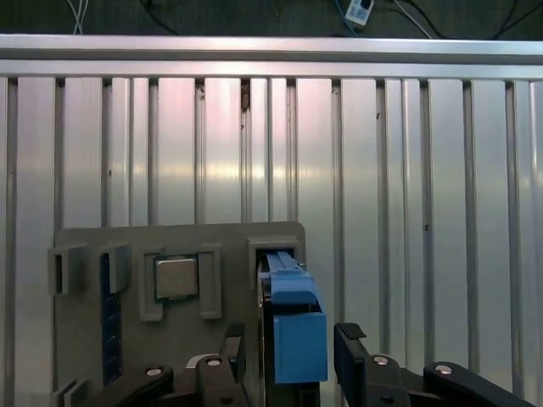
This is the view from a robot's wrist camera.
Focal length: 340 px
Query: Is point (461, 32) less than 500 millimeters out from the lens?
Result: Nope.
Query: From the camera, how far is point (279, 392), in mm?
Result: 132 millimeters.
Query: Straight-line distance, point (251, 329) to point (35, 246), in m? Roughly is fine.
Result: 0.20 meters.
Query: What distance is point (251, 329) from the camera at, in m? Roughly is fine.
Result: 0.28 meters.
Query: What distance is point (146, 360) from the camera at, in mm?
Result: 274 millimeters.
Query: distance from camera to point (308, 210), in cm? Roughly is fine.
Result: 29 centimeters.
